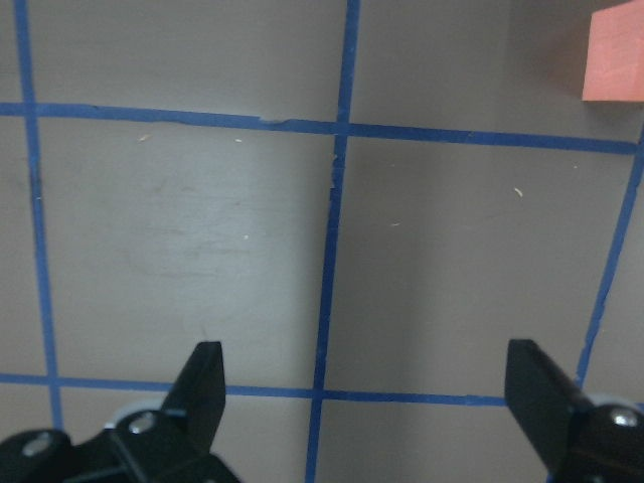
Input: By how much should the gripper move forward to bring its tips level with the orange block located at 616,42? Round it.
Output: About 20 cm along the axis.
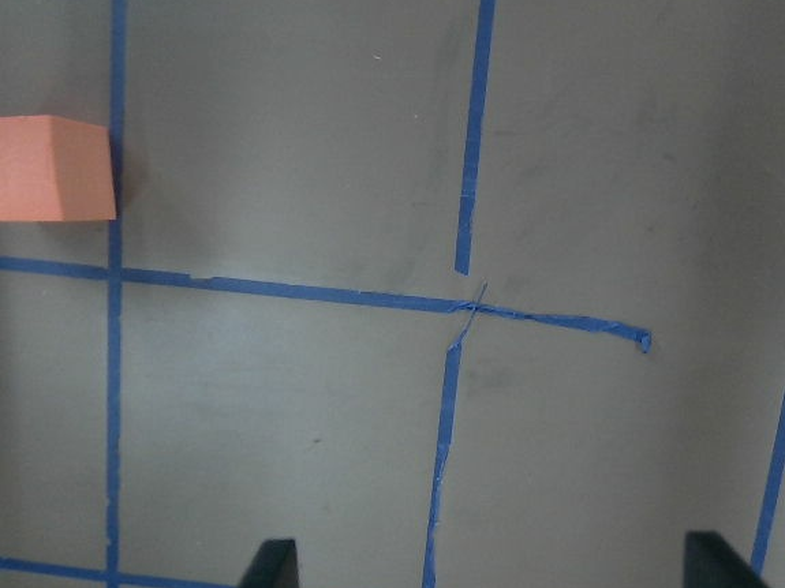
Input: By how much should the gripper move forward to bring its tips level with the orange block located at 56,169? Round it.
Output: About 23 cm along the axis.
